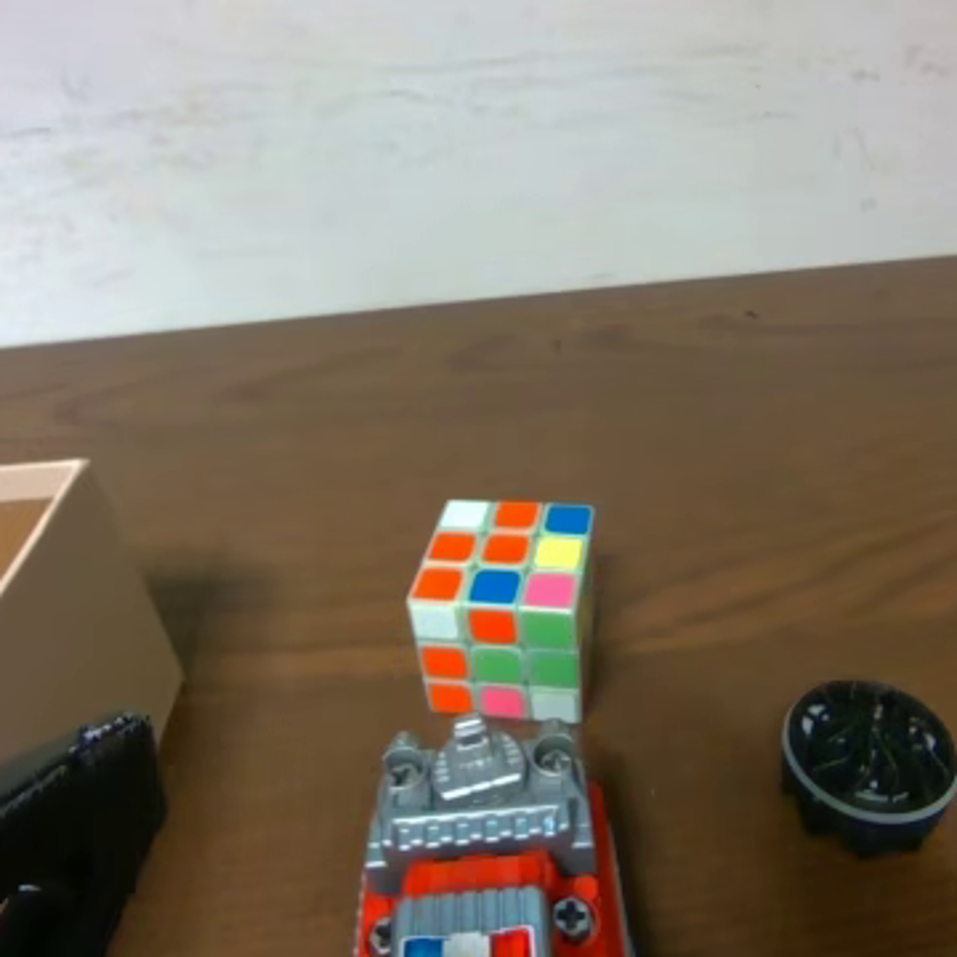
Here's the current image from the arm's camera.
The toy at (498, 596) is positioned to the gripper's left.
Looking through the camera, the toy at (498, 596) is about 27.5 centimeters away.
